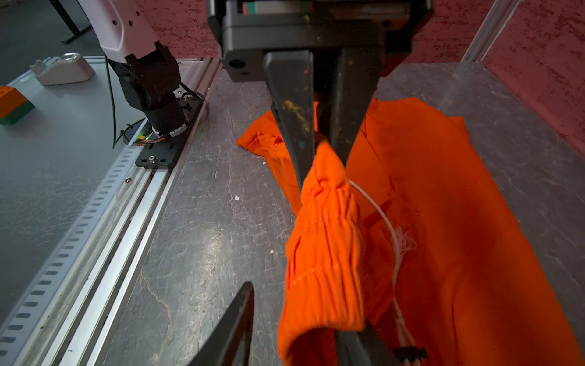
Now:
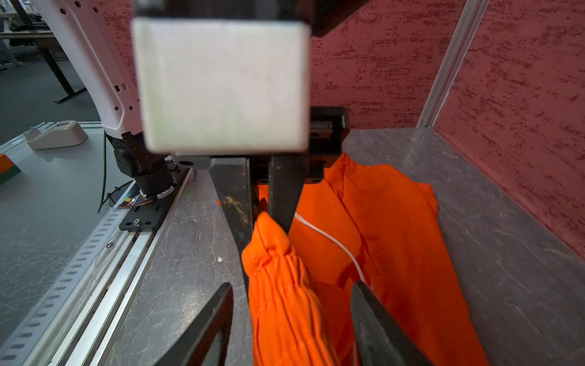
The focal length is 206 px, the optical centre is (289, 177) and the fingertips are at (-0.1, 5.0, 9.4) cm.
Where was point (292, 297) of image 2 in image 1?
[335, 226]
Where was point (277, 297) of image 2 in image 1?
[321, 222]
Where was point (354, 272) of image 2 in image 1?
[378, 215]
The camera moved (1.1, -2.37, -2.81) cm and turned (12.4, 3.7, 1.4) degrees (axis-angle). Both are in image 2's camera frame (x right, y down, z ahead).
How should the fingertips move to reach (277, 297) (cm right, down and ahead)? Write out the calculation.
Same point in image 1: (321, 222)
Lens distortion: small, but non-square pixels can throw off triangulation
Estimated depth ≈ 8.9 cm
Right of the camera ≈ -0.5 cm
Down from the camera ≈ 4.8 cm
Offset = (right, down, depth) - fingertips = (-0.5, 4.8, 8.9) - (-0.1, 5.0, 9.4) = (-0.4, -0.2, -0.5) cm
Between the fingers? yes
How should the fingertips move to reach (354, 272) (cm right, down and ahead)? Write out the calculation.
Same point in image 1: (378, 215)
Lens distortion: small
Corrected for the turn = (378, 215) rotated by (-12.4, -3.7, -1.4) degrees = (369, 260)
Disparity in x = 369 - 354 = 15 px
Pixels from centre = 369 - 289 = 80 px
Depth = (focal length · move right - pixels from centre · move ahead) / disparity = (206 · 1.1 - 80 · (-2.81)) / 15 = (226.6 - (-224.8)) / 15 = 451.4 / 15 = 30.1 cm
Right of the camera ≈ 9.5 cm
Down from the camera ≈ 13.0 cm
Offset = (right, down, depth) - fingertips = (9.5, 13.0, 30.1) - (-0.1, 5.0, 9.4) = (9.6, 8.0, 20.7) cm
Between the fingers? no
